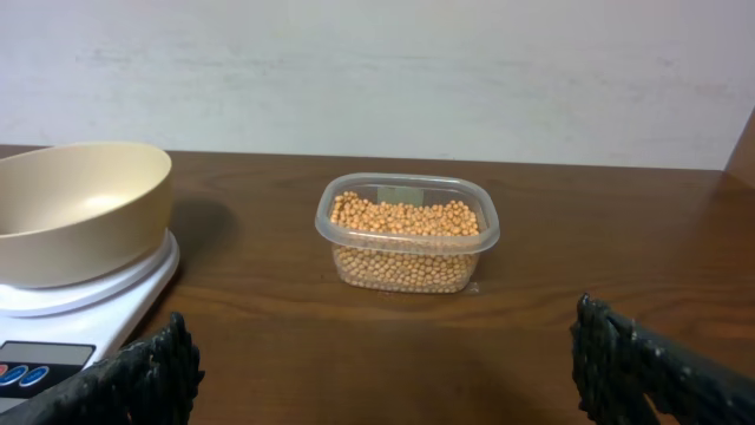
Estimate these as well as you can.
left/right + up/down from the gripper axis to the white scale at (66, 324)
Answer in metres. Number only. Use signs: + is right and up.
-0.23, -0.12

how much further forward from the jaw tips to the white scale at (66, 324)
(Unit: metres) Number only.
0.15

